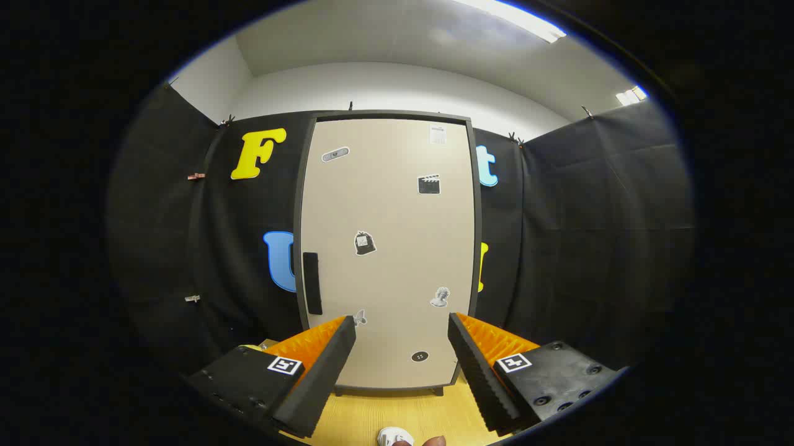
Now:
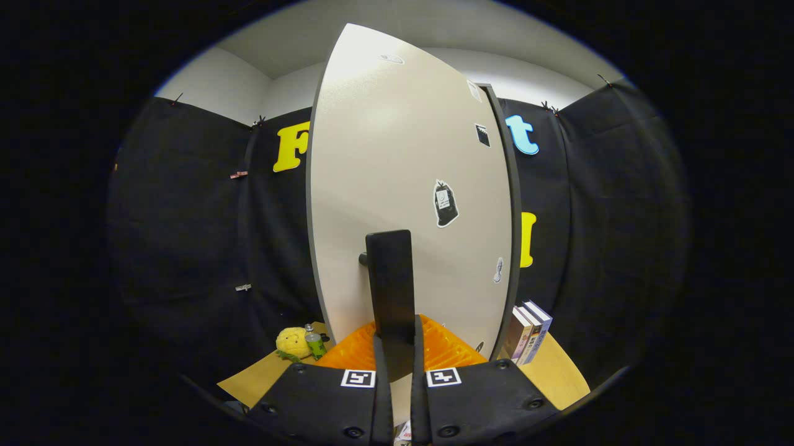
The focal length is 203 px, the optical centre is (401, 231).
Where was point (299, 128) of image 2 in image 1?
[265, 135]
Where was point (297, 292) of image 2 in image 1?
[248, 303]
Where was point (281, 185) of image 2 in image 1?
[237, 194]
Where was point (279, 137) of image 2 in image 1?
[243, 142]
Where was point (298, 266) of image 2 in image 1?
[251, 277]
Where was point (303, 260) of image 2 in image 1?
[255, 272]
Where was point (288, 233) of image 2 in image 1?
[243, 244]
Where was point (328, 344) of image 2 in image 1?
hidden
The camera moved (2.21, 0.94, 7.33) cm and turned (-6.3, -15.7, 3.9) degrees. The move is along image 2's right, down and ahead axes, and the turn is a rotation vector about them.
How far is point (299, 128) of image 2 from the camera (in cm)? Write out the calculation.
In image 1: (265, 135)
Lens distortion: too large to triangulate
Depth by eye ≈ 84.5 cm
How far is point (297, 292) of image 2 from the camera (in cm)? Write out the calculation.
In image 1: (248, 303)
Lens distortion: too large to triangulate
Depth by eye ≈ 87.2 cm
